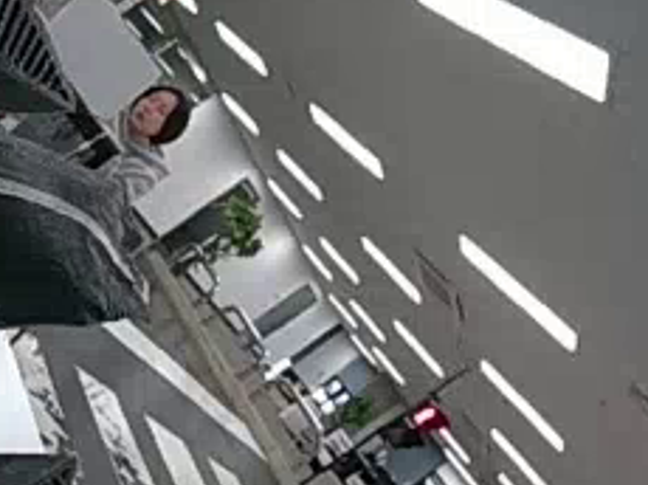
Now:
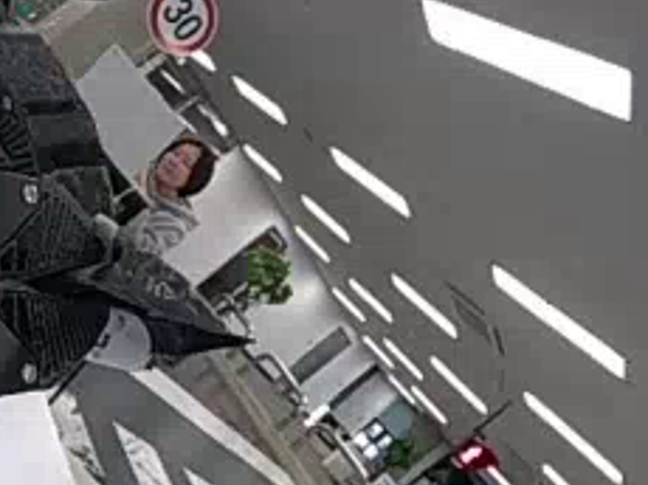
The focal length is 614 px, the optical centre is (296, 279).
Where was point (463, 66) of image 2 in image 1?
[448, 32]
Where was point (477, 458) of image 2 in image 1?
[430, 419]
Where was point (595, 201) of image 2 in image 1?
[564, 180]
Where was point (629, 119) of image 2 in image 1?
[606, 103]
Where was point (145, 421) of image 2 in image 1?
[107, 367]
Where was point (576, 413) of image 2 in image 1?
[527, 382]
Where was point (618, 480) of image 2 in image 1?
[560, 447]
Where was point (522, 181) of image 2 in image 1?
[496, 154]
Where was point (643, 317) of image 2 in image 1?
[598, 295]
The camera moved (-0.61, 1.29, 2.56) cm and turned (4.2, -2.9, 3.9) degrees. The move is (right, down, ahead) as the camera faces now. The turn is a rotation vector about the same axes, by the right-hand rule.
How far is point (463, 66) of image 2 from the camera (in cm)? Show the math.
Same point in image 1: (448, 32)
Lens distortion: small
Corrected for the turn = (448, 32) rotated by (-4.2, 2.9, -3.9) degrees = (461, 69)
Disparity in y = 69 − 66 = 3 px, too small to triangulate
Depth by eye ≈ 343.5 cm
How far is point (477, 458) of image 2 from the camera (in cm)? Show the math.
Same point in image 1: (430, 419)
Lens distortion: small
Corrected for the turn = (430, 419) rotated by (-4.2, 2.9, -3.9) degrees = (477, 458)
Disparity in x = 477 − 477 = 0 px, too small to triangulate
Depth by eye ≈ 668.2 cm
